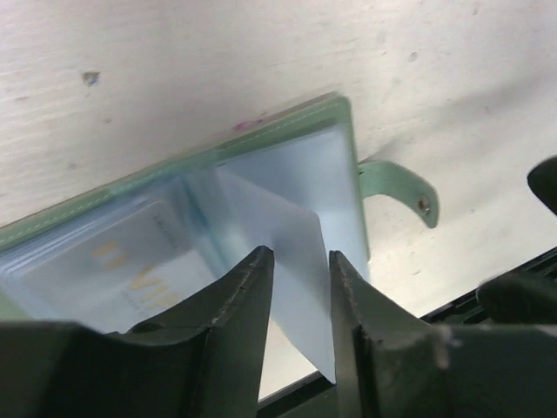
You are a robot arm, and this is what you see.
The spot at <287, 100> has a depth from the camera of 15.6 cm.
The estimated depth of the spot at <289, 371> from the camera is 25.6 cm.
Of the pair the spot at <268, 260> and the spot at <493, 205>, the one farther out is the spot at <493, 205>.
